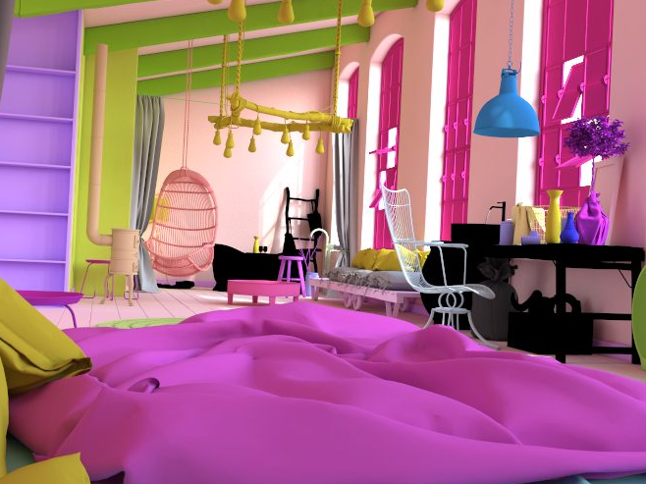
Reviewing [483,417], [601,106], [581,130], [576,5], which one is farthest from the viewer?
[576,5]

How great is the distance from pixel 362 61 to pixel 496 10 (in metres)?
4.69

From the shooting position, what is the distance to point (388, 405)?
5.47ft

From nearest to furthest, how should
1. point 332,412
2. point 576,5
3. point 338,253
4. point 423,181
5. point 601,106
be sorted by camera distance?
point 332,412, point 601,106, point 576,5, point 423,181, point 338,253

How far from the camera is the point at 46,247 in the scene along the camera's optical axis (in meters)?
8.88

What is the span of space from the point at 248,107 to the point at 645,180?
4858 millimetres

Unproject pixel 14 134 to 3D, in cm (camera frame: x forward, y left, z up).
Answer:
(880, 307, 107)

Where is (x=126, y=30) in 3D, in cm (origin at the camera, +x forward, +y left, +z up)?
(1004, 224, 241)

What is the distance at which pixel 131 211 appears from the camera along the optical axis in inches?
481

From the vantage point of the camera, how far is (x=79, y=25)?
28.6ft

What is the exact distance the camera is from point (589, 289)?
6.73m

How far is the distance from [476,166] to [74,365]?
7248 millimetres

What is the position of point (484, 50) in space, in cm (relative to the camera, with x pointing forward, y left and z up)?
(887, -166, 196)

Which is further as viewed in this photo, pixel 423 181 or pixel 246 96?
pixel 246 96

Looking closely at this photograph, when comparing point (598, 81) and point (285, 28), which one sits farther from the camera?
point (285, 28)

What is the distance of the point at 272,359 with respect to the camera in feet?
7.19

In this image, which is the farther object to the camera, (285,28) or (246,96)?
(246,96)

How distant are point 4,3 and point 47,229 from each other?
484 centimetres

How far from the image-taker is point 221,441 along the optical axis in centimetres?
146

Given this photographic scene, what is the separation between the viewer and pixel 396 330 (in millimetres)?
3175

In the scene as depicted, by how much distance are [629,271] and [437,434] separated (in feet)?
16.5

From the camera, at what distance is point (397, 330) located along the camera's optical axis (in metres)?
3.18

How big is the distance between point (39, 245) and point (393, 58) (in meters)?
5.90
